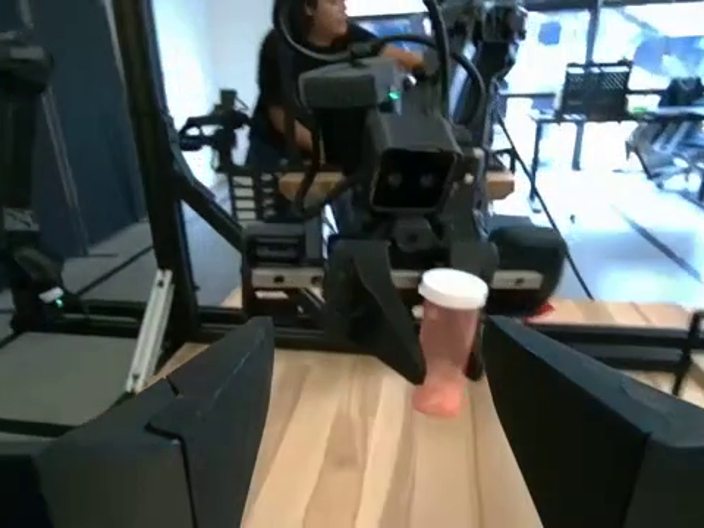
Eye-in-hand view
fingertips to the pink-orange medicine bottle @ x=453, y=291	3.5 inches
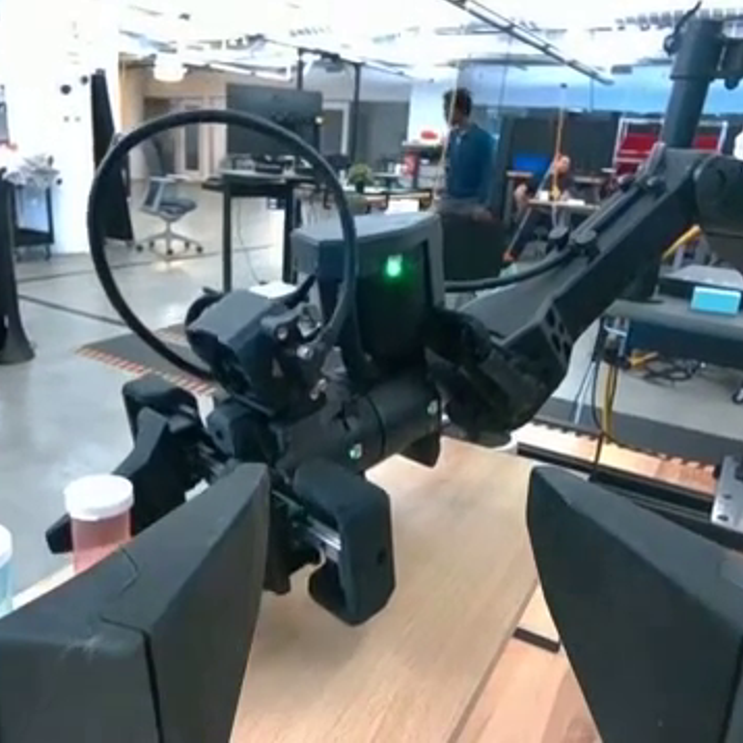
fingertips to the pink medicine bottle	8.0 inches
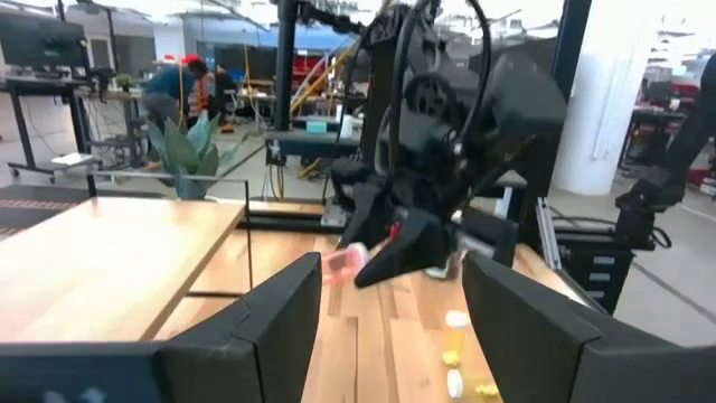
fingertips to the pink bottle	5.8 inches
